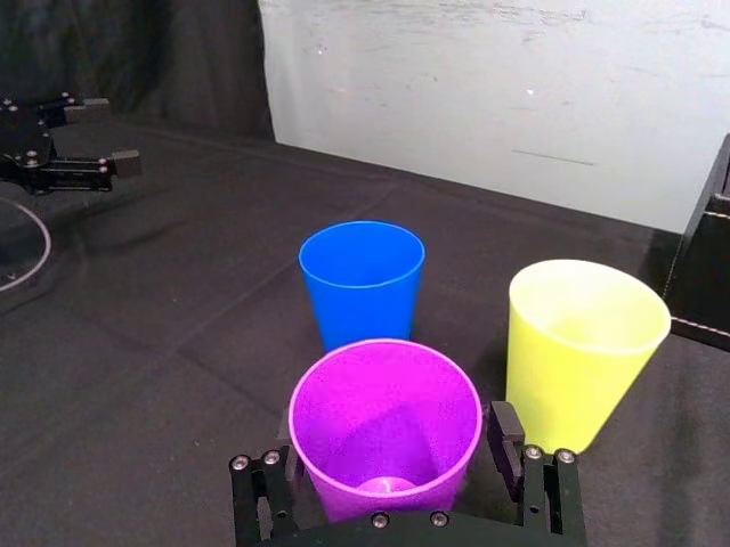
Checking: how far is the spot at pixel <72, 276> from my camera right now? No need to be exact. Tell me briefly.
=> Somewhere near 365 mm.
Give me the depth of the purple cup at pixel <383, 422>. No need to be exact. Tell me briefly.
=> That's 185 mm.
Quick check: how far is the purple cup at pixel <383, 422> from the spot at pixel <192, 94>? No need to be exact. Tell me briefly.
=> Roughly 847 mm in a straight line.
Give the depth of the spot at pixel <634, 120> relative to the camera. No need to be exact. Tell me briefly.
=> The depth is 589 mm.
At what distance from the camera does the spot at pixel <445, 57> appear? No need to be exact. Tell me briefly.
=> Around 697 mm.
